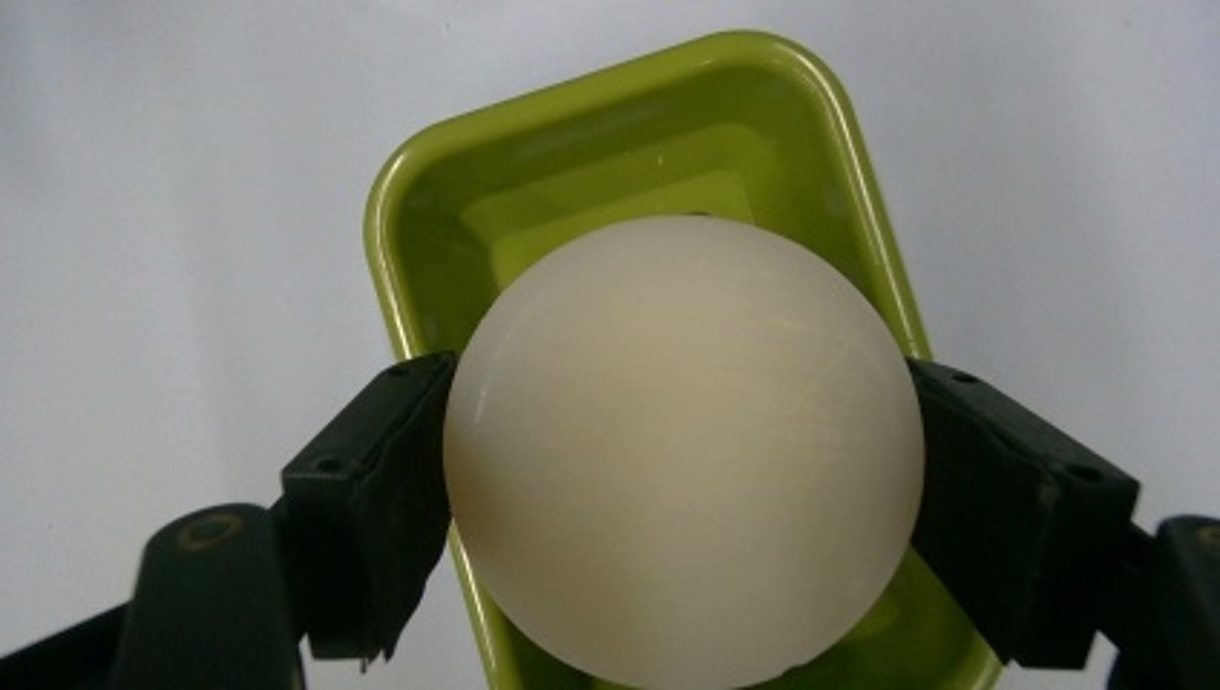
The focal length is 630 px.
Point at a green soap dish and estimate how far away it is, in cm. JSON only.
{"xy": [709, 127], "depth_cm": 12.9}
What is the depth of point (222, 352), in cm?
15.7
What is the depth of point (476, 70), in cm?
15.5
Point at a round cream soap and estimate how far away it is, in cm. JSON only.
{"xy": [683, 432], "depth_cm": 7.5}
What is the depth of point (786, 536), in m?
0.076
